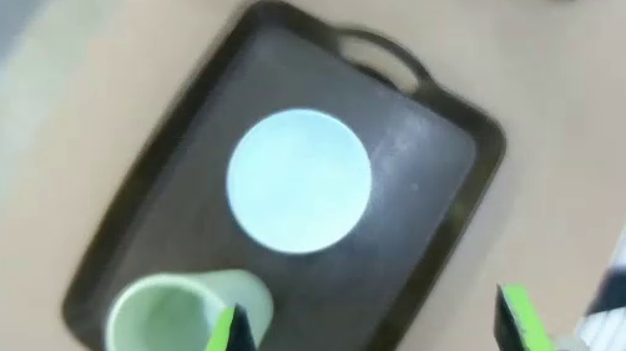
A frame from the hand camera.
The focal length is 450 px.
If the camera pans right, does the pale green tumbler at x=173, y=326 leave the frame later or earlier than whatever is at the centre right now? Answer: Earlier
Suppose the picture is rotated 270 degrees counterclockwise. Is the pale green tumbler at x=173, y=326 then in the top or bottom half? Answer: Top
